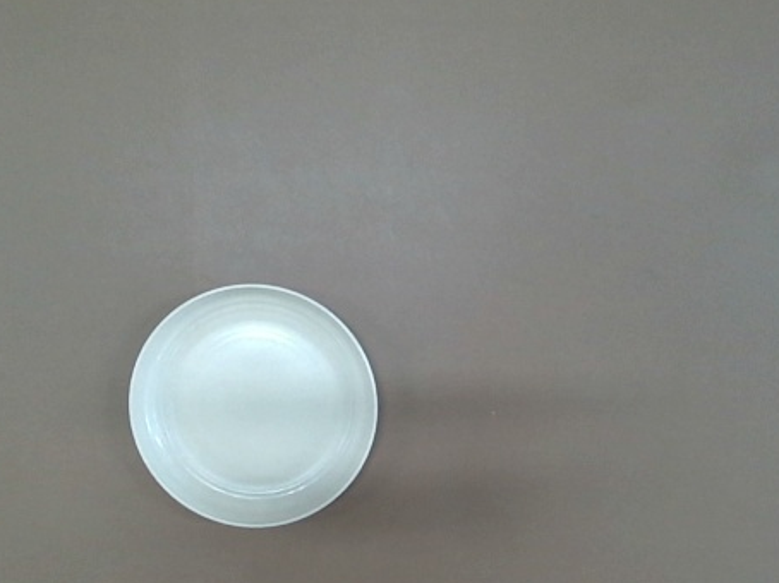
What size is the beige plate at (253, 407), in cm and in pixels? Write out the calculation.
Actual span ≈ 19.9 cm
Edges: (129, 406), (378, 406)
Span in the image = 378 - 129 = 249 px
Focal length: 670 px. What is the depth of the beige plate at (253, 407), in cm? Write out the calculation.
Distance = focal length · actual span / span in the image = 670 · 19.9 / 249 = 53.5 cm
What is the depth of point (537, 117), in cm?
51.7
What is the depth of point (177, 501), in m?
0.568
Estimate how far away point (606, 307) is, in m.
0.538
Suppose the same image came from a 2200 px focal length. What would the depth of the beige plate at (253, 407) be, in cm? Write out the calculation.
Distance = focal length · actual span / span in the image = 2200 · 19.9 / 249 = 175.8 cm
